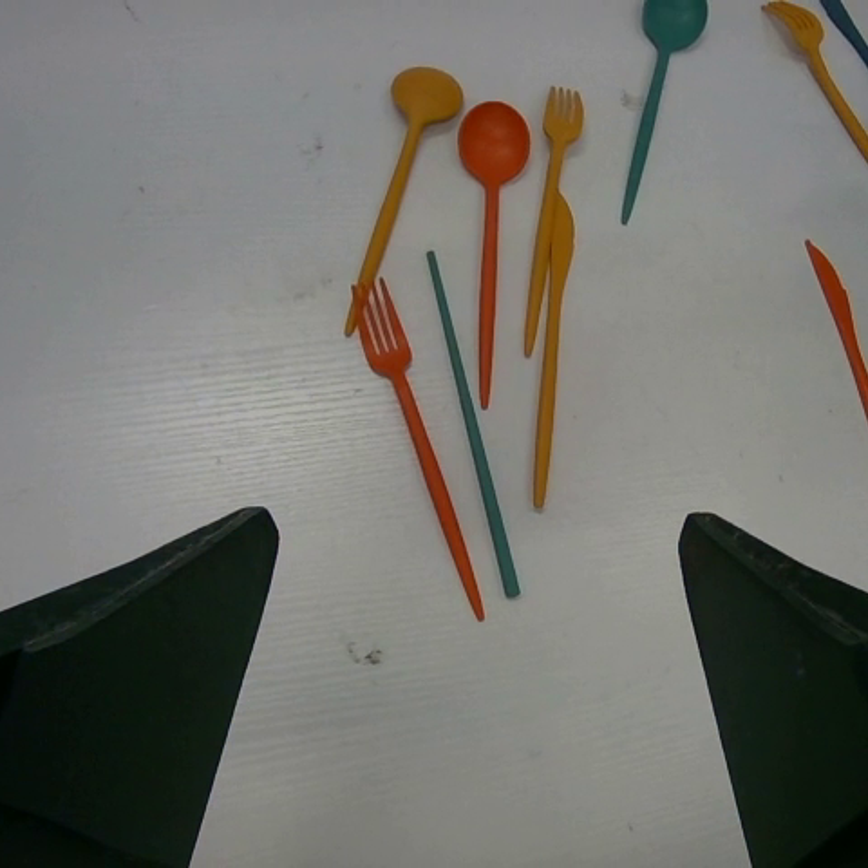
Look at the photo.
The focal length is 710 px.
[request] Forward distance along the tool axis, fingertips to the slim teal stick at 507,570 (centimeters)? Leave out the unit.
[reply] 9.0
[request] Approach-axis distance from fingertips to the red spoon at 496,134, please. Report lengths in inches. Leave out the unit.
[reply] 11.7
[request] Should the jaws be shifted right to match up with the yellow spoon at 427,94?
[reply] No.
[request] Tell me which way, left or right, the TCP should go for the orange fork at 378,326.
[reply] left
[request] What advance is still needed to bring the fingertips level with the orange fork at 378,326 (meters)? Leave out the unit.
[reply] 0.196
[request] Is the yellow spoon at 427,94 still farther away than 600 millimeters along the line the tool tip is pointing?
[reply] No.
